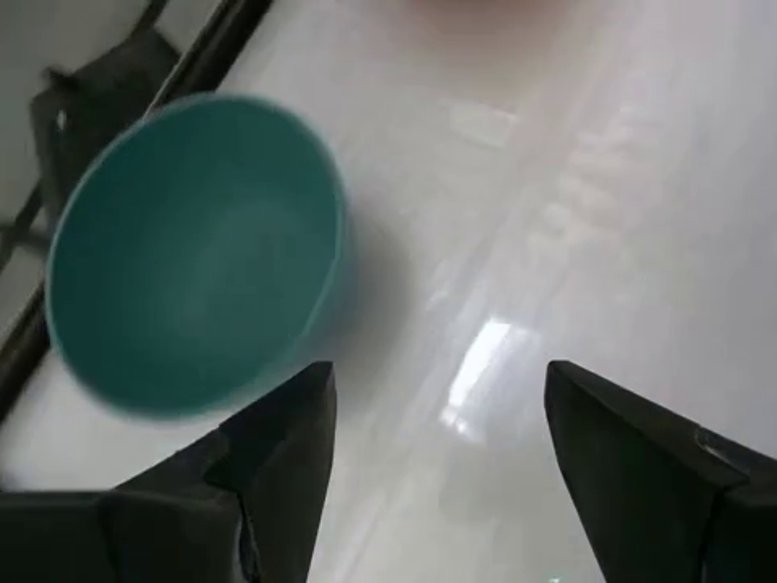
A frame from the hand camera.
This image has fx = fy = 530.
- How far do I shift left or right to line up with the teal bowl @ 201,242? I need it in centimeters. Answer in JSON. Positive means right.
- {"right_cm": -11.7}
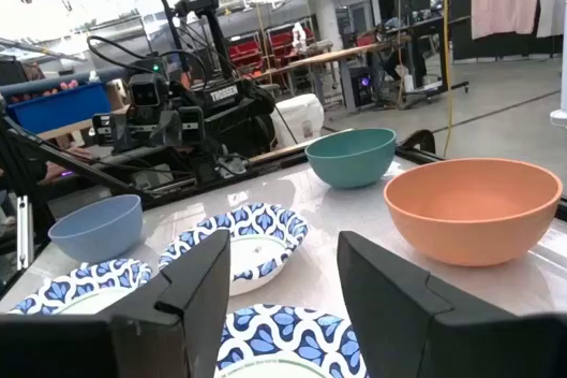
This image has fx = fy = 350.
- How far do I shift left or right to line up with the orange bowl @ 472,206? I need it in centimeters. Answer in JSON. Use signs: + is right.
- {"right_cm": 24.7}
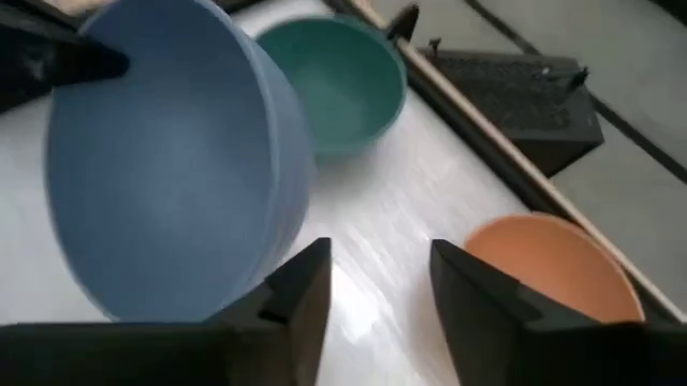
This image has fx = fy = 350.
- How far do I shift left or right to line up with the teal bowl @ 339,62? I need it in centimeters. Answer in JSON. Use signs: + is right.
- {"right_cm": -1.5}
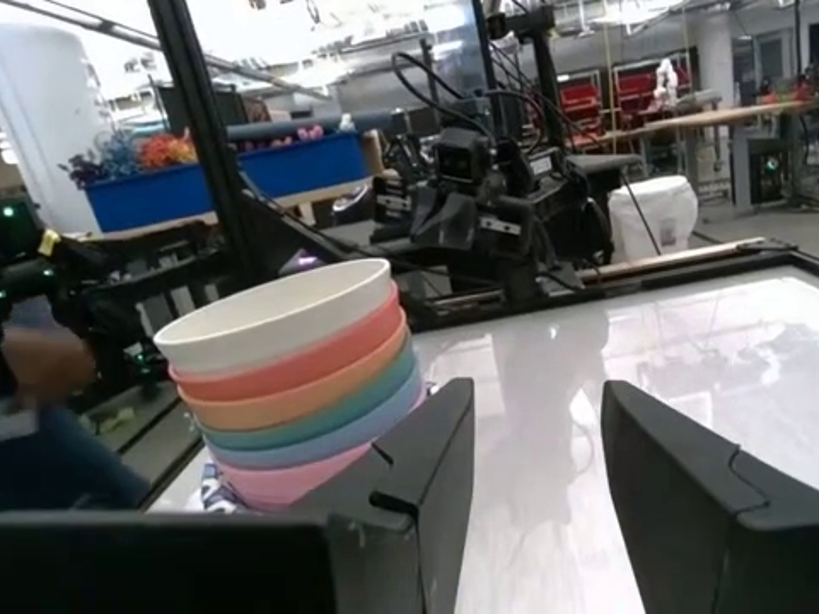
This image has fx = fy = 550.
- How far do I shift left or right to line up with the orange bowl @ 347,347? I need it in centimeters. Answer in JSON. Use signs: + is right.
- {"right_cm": -8.4}
